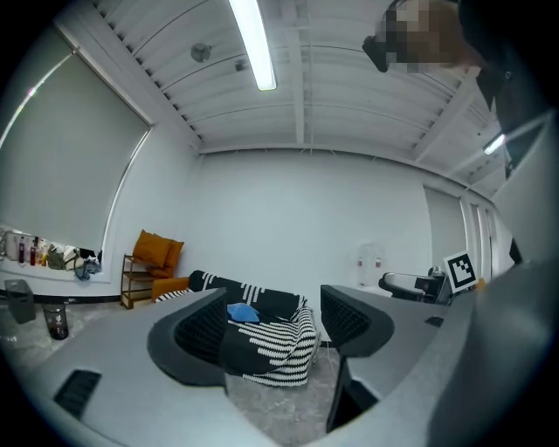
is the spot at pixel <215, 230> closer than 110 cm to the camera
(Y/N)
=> N
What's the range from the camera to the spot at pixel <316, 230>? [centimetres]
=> approx. 161.5 cm
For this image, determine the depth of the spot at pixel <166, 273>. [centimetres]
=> approx. 143.7 cm
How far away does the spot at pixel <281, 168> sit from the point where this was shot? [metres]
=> approx. 1.957 m
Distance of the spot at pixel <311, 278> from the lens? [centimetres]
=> approx. 146.3 cm
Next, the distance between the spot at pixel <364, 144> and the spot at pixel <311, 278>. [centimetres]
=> approx. 214.7 cm
